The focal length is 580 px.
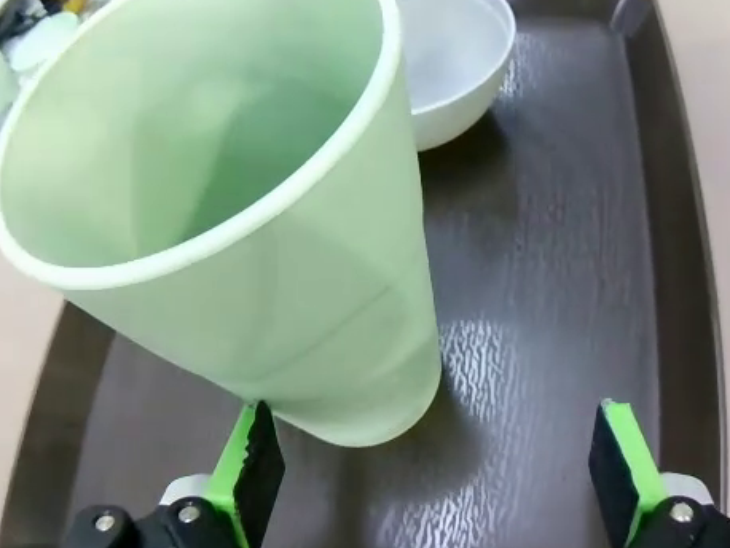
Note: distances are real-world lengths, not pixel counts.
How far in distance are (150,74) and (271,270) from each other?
0.070m

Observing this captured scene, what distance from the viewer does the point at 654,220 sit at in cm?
23.2

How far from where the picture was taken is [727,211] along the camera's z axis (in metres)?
0.233

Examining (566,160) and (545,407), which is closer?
(545,407)

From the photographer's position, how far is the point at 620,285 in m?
0.225

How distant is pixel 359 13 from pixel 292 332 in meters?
0.059

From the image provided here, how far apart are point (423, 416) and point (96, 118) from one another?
15.8 cm

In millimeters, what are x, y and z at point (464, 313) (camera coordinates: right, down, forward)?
(41, 16, 234)

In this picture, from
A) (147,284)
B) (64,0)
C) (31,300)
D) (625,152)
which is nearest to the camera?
(147,284)

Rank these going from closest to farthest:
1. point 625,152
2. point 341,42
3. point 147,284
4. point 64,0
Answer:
1. point 147,284
2. point 341,42
3. point 625,152
4. point 64,0

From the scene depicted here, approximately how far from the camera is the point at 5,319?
30.8cm

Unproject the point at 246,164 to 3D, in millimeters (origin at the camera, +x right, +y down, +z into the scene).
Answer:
(-31, -27, 144)

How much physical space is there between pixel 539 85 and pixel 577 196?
0.250ft

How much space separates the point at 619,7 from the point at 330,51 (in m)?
0.264

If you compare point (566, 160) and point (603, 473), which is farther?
point (566, 160)

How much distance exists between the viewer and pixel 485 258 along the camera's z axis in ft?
0.803

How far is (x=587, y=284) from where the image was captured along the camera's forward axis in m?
0.228

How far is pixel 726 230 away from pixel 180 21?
23.8cm

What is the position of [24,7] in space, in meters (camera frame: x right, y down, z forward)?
(-0.571, -0.423, 0.763)

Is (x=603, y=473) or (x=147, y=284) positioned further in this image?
(x=603, y=473)

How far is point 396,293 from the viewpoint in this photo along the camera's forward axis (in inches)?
4.74

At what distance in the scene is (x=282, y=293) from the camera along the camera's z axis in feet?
0.289

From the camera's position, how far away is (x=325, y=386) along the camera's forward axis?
0.137 meters
